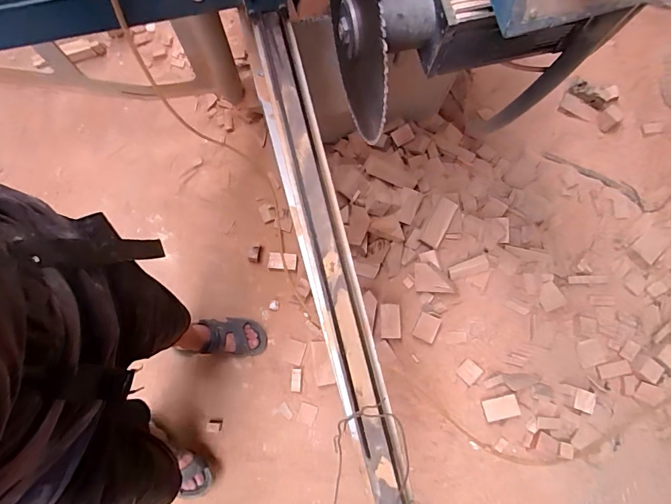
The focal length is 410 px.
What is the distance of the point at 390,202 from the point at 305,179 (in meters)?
0.597

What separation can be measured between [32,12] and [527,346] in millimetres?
1288

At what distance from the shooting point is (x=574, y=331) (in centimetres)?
122.2

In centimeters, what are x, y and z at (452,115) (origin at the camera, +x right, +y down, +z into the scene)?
(40.6, -47.4, 143.3)

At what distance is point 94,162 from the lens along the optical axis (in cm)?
135.0

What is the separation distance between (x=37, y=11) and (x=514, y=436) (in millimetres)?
1388

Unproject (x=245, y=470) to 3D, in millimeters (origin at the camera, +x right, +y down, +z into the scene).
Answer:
(-271, 659, 1245)

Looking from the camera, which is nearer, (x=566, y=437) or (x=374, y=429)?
(x=374, y=429)

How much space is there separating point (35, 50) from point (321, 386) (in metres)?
1.134

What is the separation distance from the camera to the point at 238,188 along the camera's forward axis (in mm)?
1385

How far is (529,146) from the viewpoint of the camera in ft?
4.528

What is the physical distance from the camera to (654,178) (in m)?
1.372

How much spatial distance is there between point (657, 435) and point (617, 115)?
3.339ft

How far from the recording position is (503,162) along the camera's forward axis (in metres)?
1.340

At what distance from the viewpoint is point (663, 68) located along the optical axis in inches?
54.76

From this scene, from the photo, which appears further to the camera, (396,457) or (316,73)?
(316,73)

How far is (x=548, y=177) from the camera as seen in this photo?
1353 millimetres

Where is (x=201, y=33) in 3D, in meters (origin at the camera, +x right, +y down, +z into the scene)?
(-0.317, -0.518, 0.982)

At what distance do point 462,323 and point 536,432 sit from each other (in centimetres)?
35.4

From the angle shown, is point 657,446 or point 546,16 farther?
point 657,446

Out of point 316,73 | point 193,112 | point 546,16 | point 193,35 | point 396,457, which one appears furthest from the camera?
point 193,112

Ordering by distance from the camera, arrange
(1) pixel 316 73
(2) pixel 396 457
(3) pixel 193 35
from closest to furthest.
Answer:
(2) pixel 396 457, (3) pixel 193 35, (1) pixel 316 73

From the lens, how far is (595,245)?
4.319 feet
